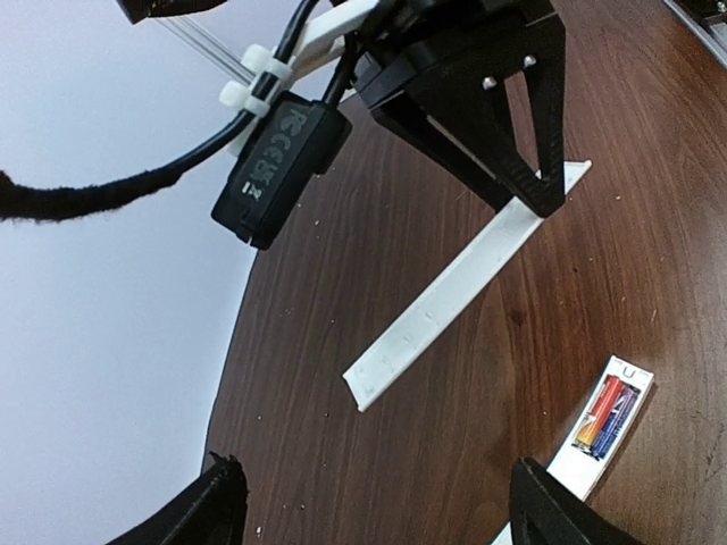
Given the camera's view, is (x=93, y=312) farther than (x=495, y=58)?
Yes

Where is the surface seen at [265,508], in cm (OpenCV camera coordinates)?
(-11.9, 24.6, 35.9)

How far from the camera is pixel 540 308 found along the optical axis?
10.51 inches

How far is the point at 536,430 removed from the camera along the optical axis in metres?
0.228

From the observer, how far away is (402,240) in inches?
15.87

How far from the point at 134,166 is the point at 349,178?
1.176 ft

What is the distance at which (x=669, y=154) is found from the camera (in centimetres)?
23.3

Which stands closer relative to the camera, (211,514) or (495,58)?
(211,514)

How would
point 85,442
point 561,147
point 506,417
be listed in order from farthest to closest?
point 85,442 > point 506,417 > point 561,147

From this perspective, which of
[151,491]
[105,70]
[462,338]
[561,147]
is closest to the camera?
[561,147]

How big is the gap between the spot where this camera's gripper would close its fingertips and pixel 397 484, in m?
0.215

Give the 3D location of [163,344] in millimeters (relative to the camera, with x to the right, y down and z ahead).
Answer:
(-315, 91, 508)

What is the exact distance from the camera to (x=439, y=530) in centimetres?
23.6

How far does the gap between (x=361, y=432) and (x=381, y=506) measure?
72 millimetres

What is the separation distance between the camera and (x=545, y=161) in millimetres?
138

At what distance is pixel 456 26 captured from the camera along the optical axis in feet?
0.329

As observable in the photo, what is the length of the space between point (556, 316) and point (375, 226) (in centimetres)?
24.8

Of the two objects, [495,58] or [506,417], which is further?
[506,417]

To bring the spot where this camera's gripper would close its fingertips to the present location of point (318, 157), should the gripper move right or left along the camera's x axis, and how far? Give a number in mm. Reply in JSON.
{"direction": "left", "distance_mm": 18}

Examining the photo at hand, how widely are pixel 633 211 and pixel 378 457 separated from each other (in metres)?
0.285

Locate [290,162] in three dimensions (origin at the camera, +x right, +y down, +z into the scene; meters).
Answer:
(-0.025, -0.037, 0.111)

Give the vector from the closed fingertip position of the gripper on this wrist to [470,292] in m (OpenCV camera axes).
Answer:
(0.040, -0.049, 0.064)

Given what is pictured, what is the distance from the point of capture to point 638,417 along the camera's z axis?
0.186 metres

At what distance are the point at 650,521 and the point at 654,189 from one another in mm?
234

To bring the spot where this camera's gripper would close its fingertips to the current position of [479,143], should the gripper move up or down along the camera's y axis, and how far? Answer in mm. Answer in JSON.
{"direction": "up", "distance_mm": 101}

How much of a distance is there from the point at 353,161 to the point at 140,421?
1.630ft

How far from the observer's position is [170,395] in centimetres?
49.6
